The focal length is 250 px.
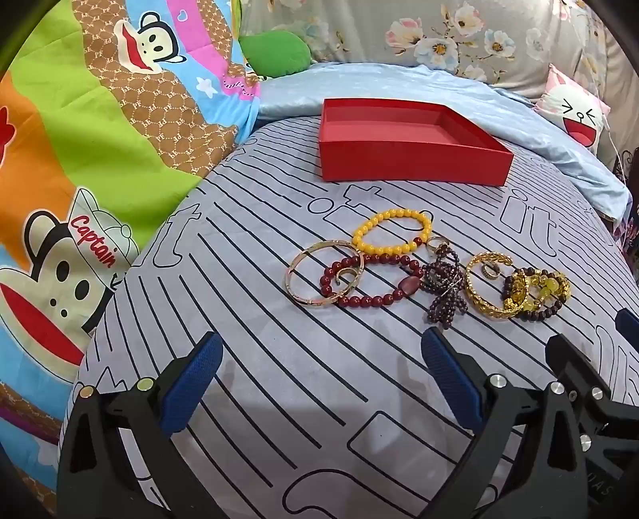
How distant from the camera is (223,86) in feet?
1.528

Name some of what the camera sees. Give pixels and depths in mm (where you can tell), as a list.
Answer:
- gold leaf cuff [485,304]: 144 mm
- purple bead strand [441,296]
- yellow bead bracelet [389,216]
- green cushion [276,52]: 750 mm
- thin gold bangle [298,294]
- dark red bead bracelet [372,300]

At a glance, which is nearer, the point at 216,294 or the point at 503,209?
the point at 216,294

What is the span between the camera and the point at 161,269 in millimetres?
198

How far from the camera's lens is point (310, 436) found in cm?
10.9

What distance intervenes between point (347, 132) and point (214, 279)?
1.062ft

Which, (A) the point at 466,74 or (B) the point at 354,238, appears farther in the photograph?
(A) the point at 466,74

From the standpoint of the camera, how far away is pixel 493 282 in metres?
0.163

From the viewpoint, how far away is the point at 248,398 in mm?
125

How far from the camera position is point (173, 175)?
0.310m

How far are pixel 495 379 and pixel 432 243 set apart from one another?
14.9 cm

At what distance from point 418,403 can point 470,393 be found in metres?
0.065

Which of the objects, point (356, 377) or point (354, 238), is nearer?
point (356, 377)

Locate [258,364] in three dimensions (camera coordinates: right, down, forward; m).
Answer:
(-0.038, 0.066, 0.140)

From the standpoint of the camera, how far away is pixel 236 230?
0.735 feet

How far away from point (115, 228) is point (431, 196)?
380 mm

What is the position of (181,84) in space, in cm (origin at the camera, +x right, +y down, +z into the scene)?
(-25.9, -33.0, 31.9)

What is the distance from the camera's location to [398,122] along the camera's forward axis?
405 mm
